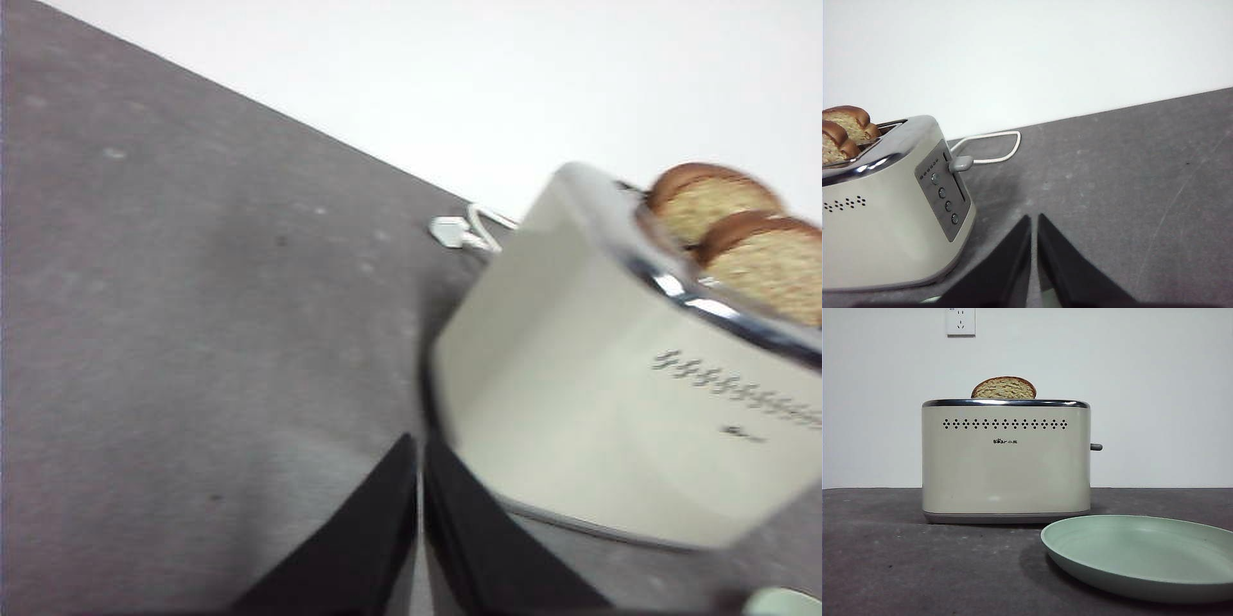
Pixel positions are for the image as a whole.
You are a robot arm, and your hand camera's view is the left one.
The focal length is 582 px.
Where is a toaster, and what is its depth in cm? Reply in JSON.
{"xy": [604, 398], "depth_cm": 30.2}
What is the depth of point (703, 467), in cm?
34.2
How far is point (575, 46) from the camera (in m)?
0.697
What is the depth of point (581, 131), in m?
0.759
